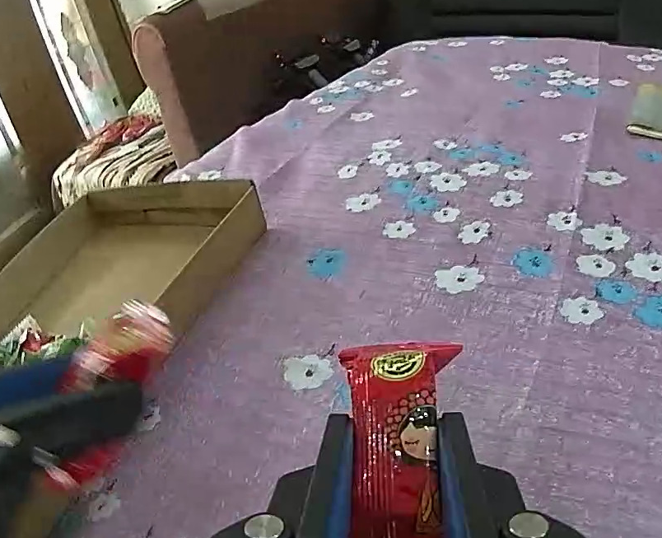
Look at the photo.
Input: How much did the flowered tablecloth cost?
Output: Can't tell from the photo
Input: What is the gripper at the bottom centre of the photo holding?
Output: It is holding a shiny red packet with a cartoon face on it.
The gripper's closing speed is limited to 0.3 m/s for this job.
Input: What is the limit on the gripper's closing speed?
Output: The closing speed is limited to 0.3 m/s.
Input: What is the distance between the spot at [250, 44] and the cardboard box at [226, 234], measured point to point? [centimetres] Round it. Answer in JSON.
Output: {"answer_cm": 127}
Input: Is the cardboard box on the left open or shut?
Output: Open at the top
